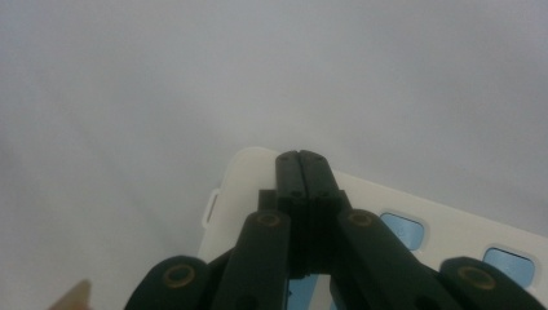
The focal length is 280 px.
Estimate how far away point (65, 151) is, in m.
0.156
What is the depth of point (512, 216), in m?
0.138
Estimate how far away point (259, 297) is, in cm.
4.8
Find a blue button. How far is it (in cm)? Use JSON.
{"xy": [407, 229], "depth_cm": 11.1}
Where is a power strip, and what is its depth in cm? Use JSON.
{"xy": [443, 233], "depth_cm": 11.0}
